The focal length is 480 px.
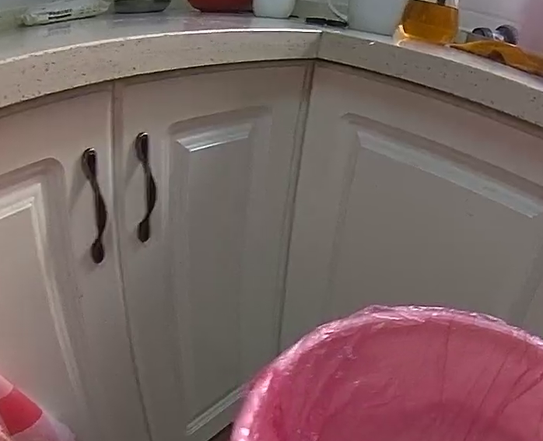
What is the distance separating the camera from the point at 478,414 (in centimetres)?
29.2

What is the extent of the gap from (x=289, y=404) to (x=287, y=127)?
1.580ft

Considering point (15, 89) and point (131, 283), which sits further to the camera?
point (131, 283)

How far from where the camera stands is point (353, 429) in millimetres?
305

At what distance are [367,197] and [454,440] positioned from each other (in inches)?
15.47

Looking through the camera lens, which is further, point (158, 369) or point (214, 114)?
point (158, 369)

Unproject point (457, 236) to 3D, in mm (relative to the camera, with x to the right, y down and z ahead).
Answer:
(229, 14, 565)

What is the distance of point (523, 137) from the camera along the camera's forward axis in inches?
18.68

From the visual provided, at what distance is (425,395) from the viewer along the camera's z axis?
30.1 cm

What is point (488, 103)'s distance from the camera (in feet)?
1.542

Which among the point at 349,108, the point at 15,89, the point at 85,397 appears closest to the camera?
the point at 15,89

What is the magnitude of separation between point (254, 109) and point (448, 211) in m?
0.277

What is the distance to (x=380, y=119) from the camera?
0.602 m

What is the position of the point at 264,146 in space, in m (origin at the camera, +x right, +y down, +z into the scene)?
(-0.012, -0.101, 0.654)

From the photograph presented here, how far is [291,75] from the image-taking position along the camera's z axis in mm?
630

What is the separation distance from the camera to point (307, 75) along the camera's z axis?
2.131 feet

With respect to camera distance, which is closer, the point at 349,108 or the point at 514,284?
the point at 514,284

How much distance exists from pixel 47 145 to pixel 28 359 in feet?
0.754

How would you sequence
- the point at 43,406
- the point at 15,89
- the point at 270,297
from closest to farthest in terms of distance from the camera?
1. the point at 15,89
2. the point at 43,406
3. the point at 270,297

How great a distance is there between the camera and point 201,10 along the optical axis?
0.877m

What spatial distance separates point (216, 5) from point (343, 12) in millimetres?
264

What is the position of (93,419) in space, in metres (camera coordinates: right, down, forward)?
(-0.252, 0.249, 0.581)

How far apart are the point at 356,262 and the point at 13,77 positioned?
52.2 cm
